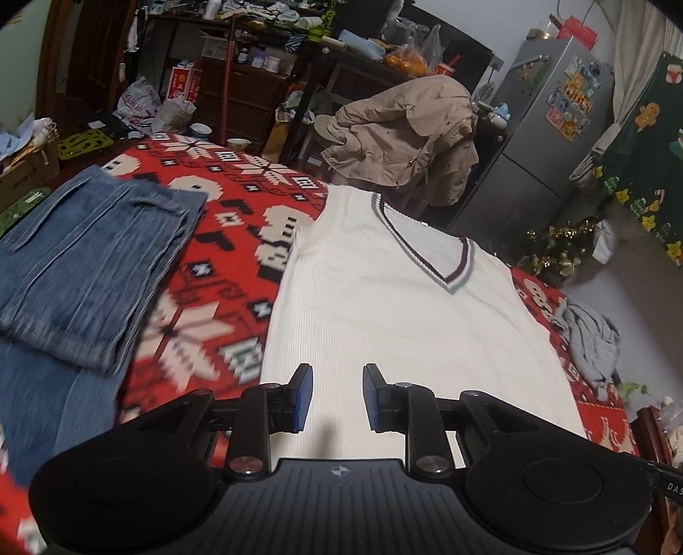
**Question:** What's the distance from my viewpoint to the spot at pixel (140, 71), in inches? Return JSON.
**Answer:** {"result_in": 55.3}

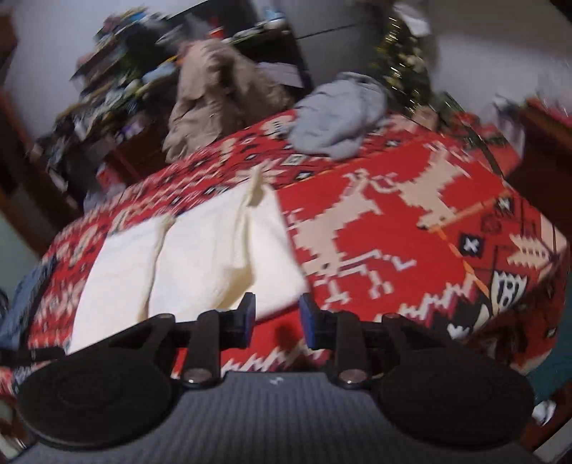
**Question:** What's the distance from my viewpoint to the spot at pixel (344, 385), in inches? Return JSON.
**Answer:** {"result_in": 2.0}

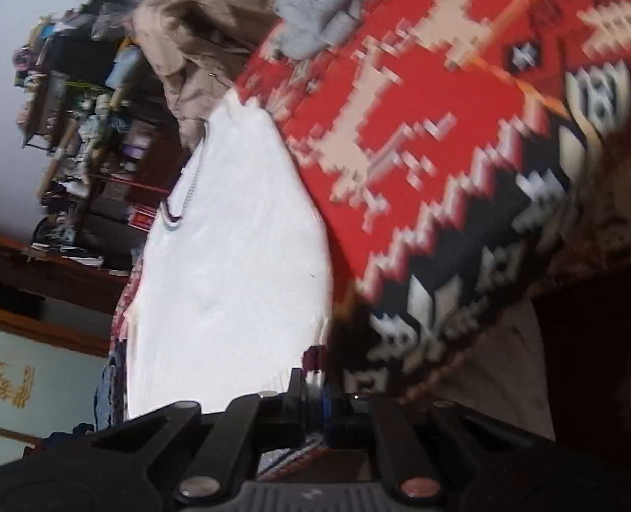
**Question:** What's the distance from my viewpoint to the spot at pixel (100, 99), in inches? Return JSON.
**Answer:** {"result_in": 63.0}

